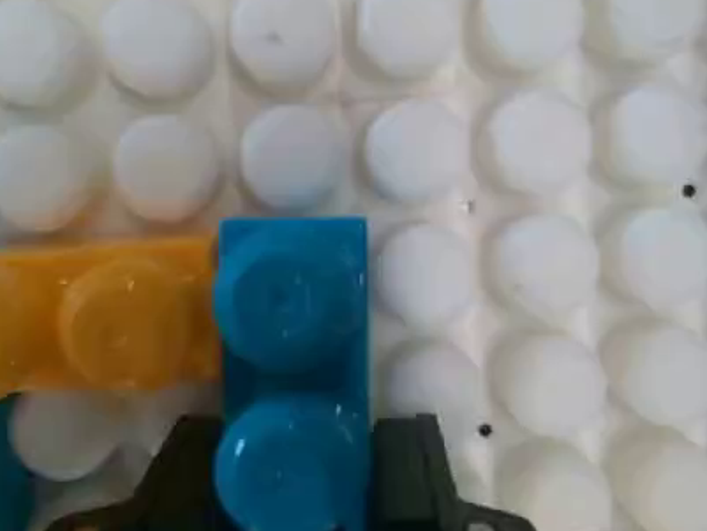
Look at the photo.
Which one is more in the foreground, the surface at (702, 14) or the surface at (208, 291)? -> the surface at (208, 291)
From the surface at (559, 480), how far is the surface at (702, 14) in centimetres? -> approx. 12.6 centimetres
how far away is the surface at (420, 263) from the camera in this shot
I need it in centimetres. -> approx. 17.3 centimetres
the camera and the surface at (559, 480) more than 24 centimetres apart? -> no
I need the actual distance from the surface at (69, 415) to the surface at (702, 464), not the on-screen one. I need it in centimetres. -> approx. 16.5 centimetres
Tell me how far into the scene the surface at (702, 464) sits, measured from the camera. I need it in centimetres. -> approx. 18.3 centimetres
How far is the surface at (208, 291) away from the surface at (561, 493) in centimetres? -> approx. 10.8 centimetres
From the camera, how far is the surface at (561, 493) in centimetres? -> approx. 18.0 centimetres
